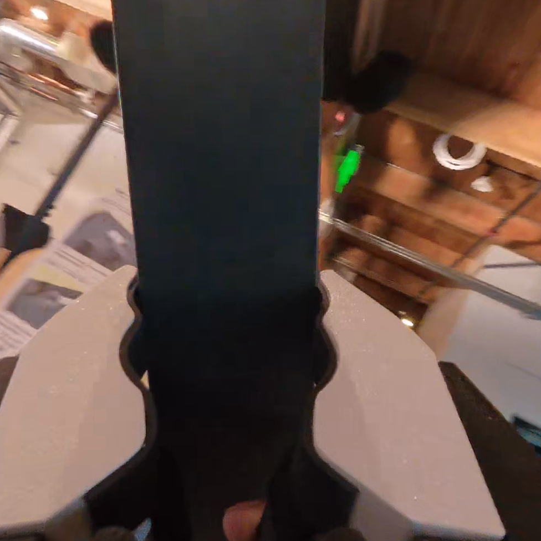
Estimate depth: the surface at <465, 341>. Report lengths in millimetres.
The depth is 4632 mm.
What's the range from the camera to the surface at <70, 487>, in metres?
0.062 m, roughly.
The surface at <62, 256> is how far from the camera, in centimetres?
About 60.1 cm.
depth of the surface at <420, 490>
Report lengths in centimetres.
Close to 6.7 cm.
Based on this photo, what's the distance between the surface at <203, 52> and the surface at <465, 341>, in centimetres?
About 498.8 cm, straight-line.
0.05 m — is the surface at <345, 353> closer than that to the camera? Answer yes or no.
No.
